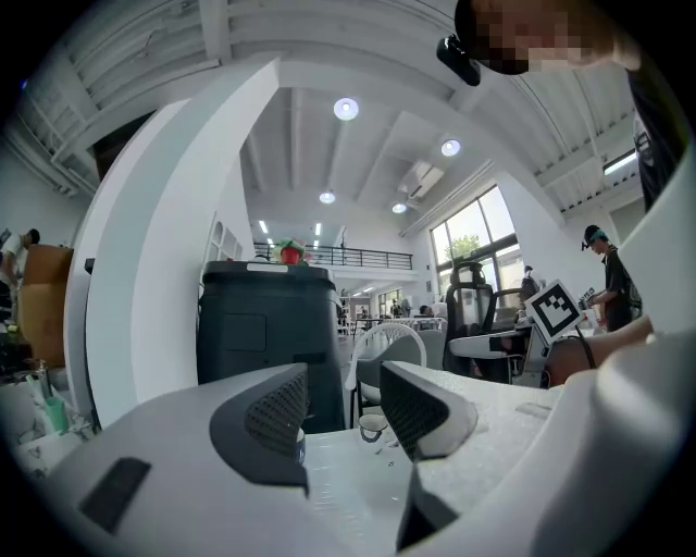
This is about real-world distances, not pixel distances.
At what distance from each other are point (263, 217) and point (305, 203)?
164.0 cm

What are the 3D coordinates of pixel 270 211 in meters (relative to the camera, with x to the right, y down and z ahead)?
(-2.895, -2.554, 5.608)

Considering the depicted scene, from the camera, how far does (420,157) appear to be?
4.29 m

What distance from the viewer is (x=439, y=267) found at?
5948mm

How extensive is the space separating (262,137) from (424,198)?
19.565ft

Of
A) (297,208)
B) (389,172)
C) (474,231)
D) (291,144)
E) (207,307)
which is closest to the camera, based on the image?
(207,307)

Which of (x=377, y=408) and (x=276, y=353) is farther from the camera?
(x=377, y=408)

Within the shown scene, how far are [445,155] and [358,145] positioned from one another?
257.0cm

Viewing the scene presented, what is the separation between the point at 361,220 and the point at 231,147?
21.005ft

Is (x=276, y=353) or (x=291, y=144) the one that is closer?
(x=276, y=353)

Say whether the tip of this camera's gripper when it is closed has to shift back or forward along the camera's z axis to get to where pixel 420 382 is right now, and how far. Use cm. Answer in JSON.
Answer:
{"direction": "back", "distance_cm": 3.5}

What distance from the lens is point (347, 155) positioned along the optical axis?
4494 mm

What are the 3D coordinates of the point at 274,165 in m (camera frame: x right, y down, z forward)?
(-2.492, -3.902, 4.726)

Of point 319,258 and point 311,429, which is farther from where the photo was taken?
point 319,258

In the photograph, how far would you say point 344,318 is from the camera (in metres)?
5.95

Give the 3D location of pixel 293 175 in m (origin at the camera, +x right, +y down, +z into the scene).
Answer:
(-1.913, -3.670, 5.103)

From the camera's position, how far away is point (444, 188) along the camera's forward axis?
15.356 feet

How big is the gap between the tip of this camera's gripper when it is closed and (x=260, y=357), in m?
0.51

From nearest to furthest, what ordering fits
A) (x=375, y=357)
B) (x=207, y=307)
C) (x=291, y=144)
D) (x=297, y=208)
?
(x=207, y=307), (x=375, y=357), (x=291, y=144), (x=297, y=208)

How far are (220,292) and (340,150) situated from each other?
557.5 centimetres

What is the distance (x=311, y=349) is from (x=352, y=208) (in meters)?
6.63

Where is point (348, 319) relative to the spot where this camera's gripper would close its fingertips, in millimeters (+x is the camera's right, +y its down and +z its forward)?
(38, 1439, 5920)

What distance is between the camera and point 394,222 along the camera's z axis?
6889 mm

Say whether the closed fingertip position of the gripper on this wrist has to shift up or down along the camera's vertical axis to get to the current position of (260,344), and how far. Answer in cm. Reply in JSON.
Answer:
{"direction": "down", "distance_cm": 15.9}

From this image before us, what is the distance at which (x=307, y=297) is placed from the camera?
1.898ft

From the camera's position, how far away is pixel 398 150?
13.776ft

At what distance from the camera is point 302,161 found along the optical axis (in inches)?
186.46
